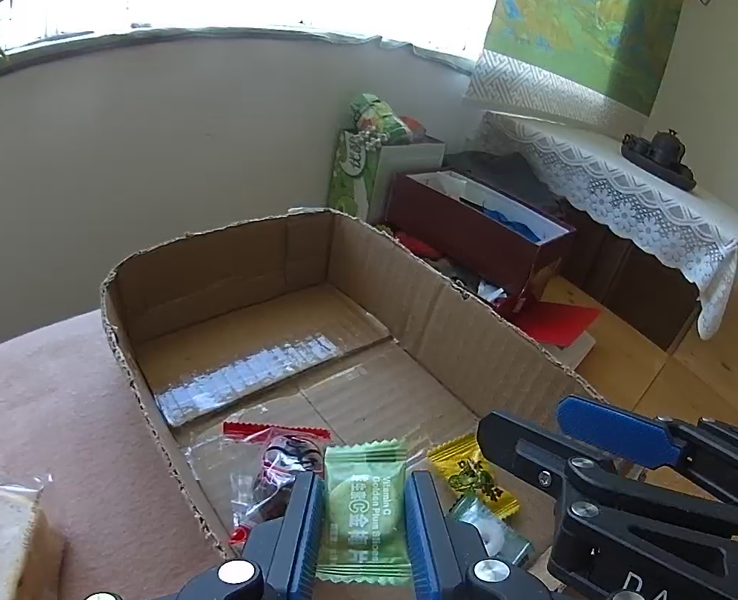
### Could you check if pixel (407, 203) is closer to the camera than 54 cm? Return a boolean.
False

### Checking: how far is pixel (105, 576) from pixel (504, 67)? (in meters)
1.182

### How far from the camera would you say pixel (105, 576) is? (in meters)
0.145

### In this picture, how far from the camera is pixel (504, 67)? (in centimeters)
98.8

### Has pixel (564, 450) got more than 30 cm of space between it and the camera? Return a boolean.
False

